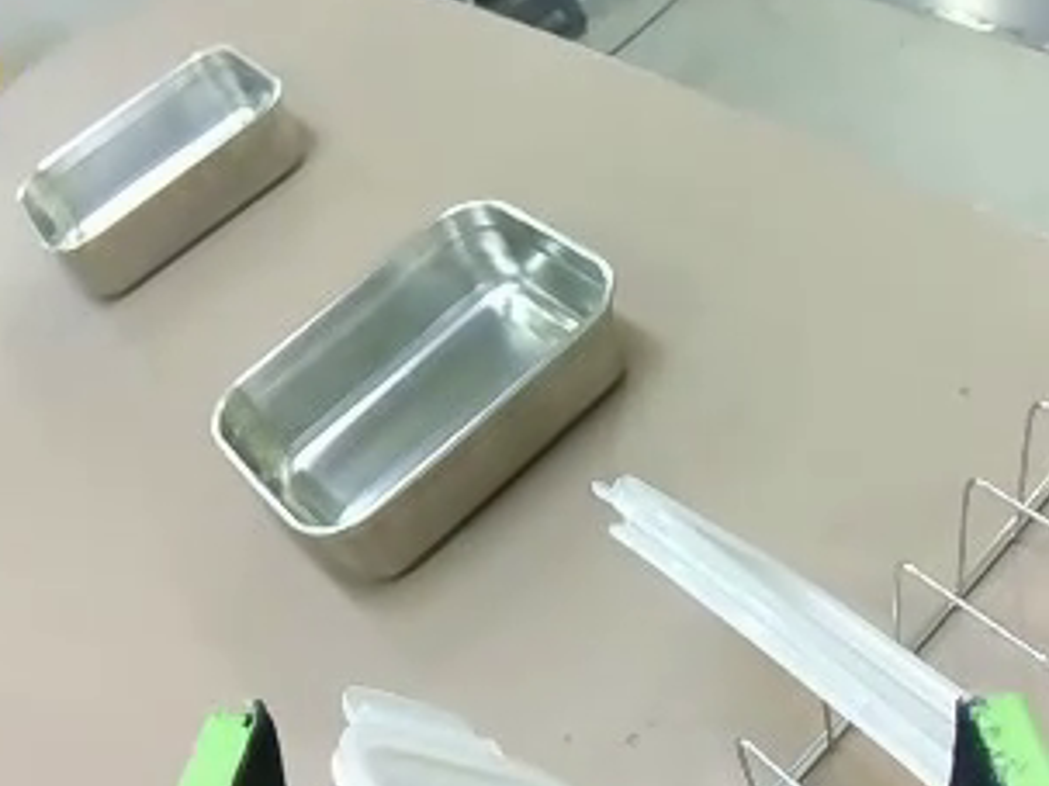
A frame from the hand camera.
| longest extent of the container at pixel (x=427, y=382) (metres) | 0.191 |
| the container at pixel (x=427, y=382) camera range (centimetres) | 63.8 |
